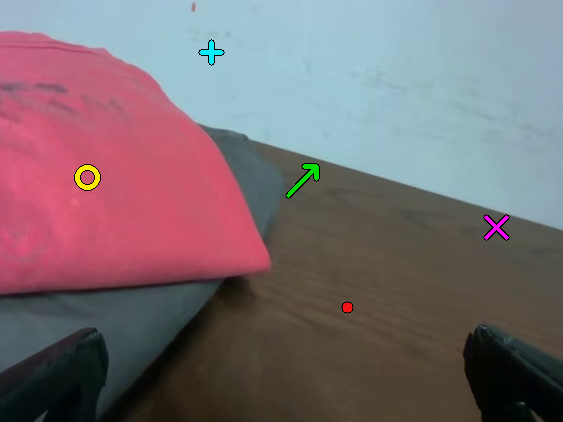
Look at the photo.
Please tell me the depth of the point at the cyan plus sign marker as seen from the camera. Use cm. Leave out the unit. 56.1
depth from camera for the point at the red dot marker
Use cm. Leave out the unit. 34.9
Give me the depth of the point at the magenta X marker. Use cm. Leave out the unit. 57.8
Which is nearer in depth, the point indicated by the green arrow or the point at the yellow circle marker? point at the yellow circle marker
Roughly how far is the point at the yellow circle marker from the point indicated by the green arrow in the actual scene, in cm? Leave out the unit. 42.5
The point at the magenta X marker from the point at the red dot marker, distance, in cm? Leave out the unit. 36.1
